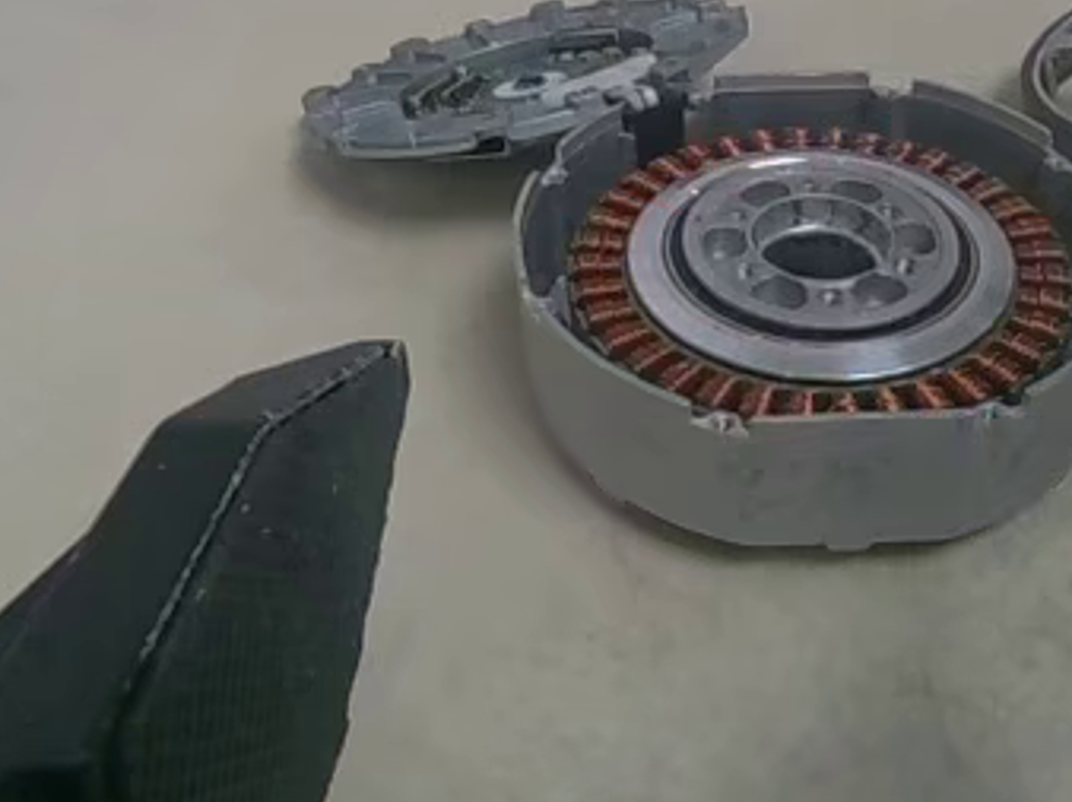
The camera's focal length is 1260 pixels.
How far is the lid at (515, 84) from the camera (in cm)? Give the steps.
Real size ≈ 9.1 cm
Endpoints: (311, 142), (745, 21)
Size in the image = √((745 - 311)² + (142 - 21)²) = 451 px
Depth = focal length · real size / size in the image = 1260 · 9.1 / 451 = 25.4 cm
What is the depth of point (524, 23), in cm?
26.4
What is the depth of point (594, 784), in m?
0.144
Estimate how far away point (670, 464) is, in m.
0.167
